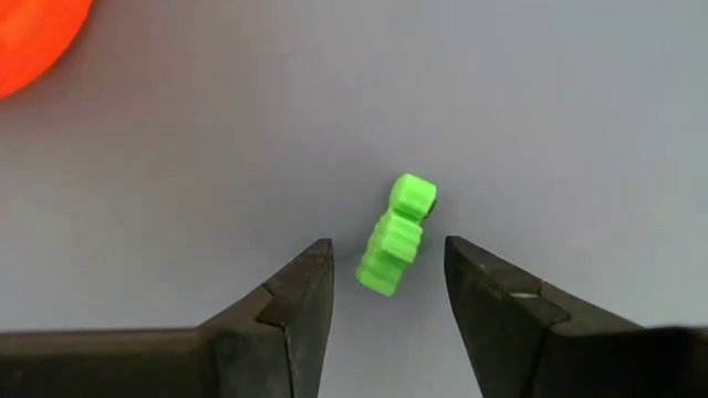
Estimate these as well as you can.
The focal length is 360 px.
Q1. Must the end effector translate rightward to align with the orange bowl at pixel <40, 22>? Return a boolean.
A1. false

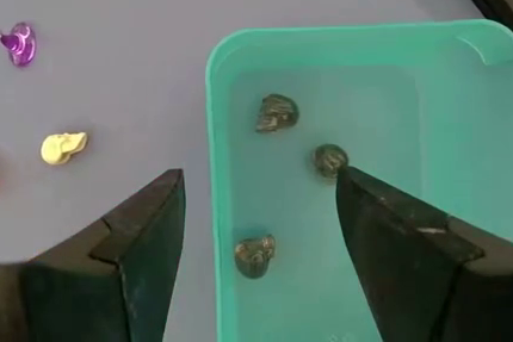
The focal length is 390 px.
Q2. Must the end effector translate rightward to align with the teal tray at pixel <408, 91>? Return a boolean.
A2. true

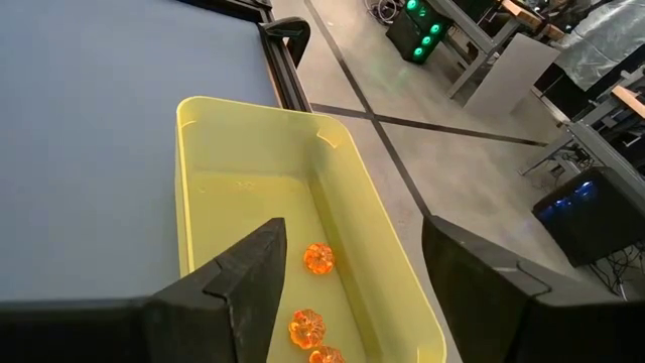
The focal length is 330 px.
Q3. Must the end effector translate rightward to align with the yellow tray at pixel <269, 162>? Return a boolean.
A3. false

